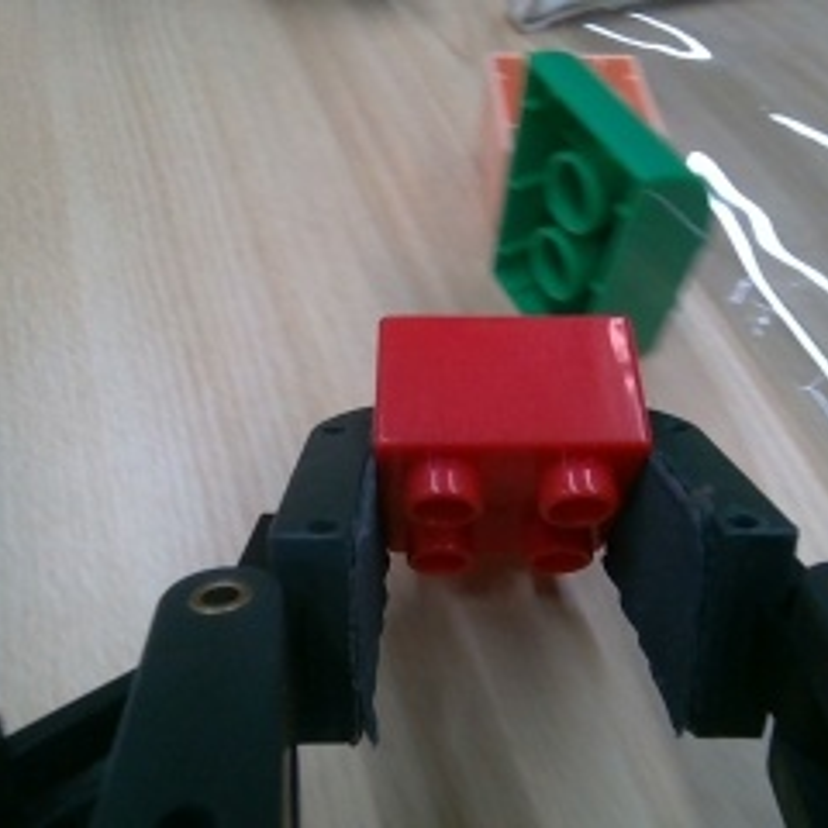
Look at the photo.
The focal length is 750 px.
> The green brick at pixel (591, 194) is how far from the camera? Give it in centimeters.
Roughly 11.3cm.
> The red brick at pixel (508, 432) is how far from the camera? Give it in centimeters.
Roughly 7.9cm.
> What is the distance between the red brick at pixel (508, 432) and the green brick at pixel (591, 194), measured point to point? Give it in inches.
Somewhere around 2.0in.
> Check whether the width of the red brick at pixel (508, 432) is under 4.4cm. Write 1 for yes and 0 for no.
1
